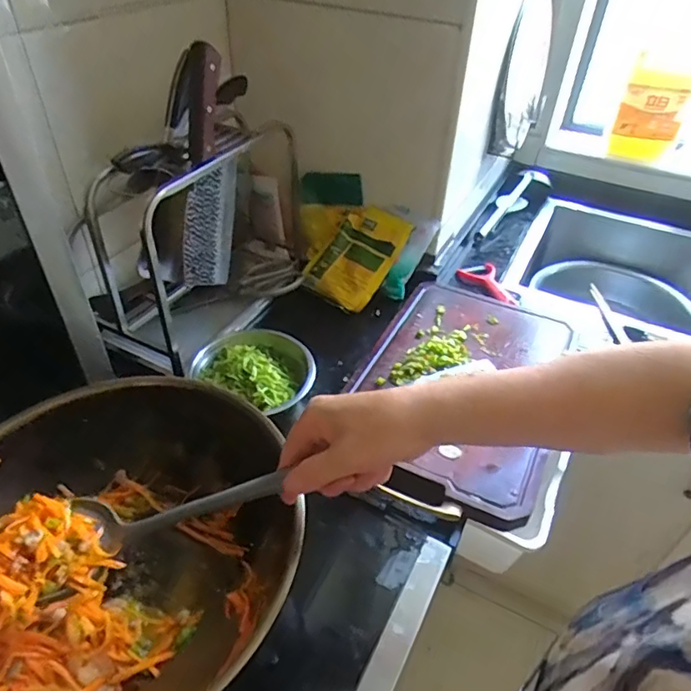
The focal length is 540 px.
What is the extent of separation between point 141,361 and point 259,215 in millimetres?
319

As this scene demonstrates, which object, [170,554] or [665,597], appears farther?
[170,554]

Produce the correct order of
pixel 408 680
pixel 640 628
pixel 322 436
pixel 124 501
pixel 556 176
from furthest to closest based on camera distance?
pixel 556 176 → pixel 408 680 → pixel 124 501 → pixel 322 436 → pixel 640 628

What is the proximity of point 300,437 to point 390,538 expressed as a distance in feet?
0.824

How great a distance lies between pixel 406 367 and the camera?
74.2 centimetres

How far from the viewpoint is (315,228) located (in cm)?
95.2

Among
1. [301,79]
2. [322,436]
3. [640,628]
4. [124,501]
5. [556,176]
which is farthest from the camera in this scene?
[556,176]

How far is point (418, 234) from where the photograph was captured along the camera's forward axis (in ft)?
2.867

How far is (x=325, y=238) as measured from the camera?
3.132 feet

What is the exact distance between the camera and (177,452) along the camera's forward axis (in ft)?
1.829

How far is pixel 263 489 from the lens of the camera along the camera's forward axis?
409 mm

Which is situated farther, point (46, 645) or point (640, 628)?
point (46, 645)

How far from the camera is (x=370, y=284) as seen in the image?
87.4cm

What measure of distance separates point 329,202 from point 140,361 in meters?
0.438

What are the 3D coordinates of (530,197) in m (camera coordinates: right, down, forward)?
(0.416, -0.333, 1.210)

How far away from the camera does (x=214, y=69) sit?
612 millimetres

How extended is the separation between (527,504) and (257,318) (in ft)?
1.616

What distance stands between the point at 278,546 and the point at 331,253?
0.559m

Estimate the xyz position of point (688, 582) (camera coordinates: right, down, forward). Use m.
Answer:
(0.172, 0.119, 0.270)

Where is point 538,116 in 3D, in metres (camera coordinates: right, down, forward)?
(0.412, -0.489, 1.148)

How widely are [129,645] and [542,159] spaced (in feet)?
4.147

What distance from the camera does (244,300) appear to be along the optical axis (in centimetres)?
90.9

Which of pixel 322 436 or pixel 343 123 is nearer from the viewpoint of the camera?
pixel 322 436
